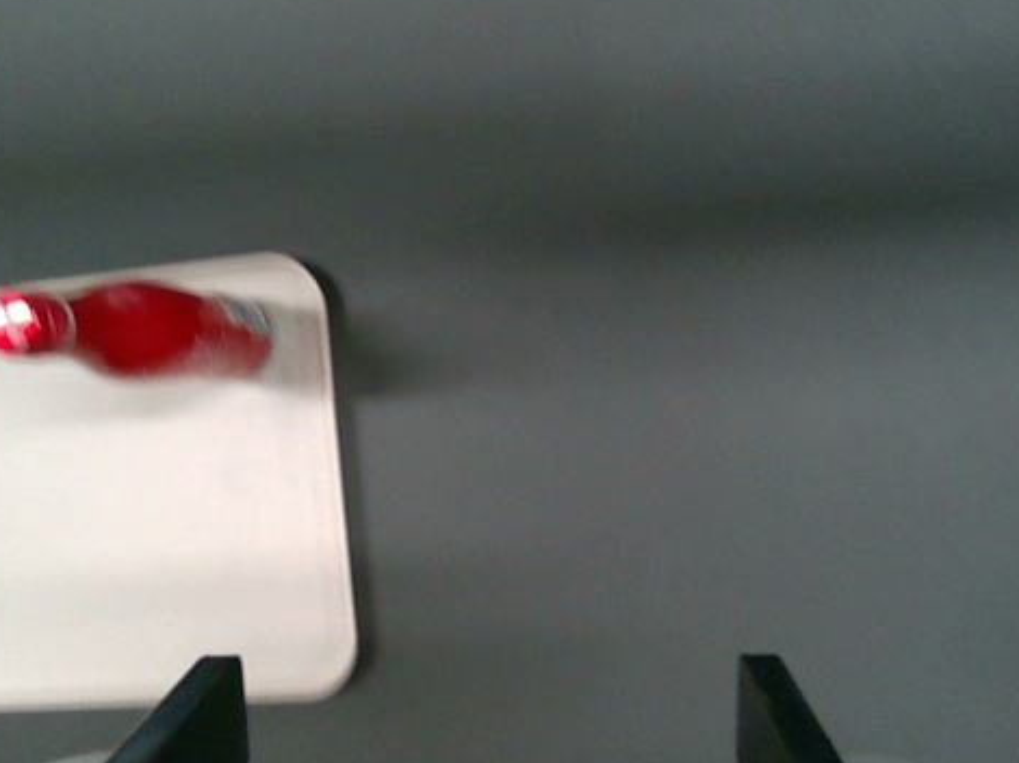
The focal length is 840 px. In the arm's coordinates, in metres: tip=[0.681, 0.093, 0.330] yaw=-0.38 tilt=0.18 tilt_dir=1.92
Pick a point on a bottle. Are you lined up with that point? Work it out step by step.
Bottle: at (137, 328)
Going straight down, the gripper lands at: (589, 477)
Gap right in the image ≈ -0.199 m
Gap up in the image ≈ 0.084 m
Image right, in the arm's axes = (cos(yaw), sin(yaw)) = (cos(-0.38), sin(-0.38)) = (0.929, -0.371)
Image up, in the arm's axes = (-sin(yaw), cos(yaw)) = (0.371, 0.929)
Move = gap right * image right + gap up * image up = -0.199 * (0.929, -0.371) + 0.084 * (0.371, 0.929) = (-0.154, 0.152) m
Goal = tip + move = (0.681, 0.093) + (-0.154, 0.152) = (0.527, 0.245) m
Length of the move = sqrt((-0.154)^2 + 0.152^2) = 0.216 m
Lined up (within 0.02 m)? 0.216 >= 0.02, so no
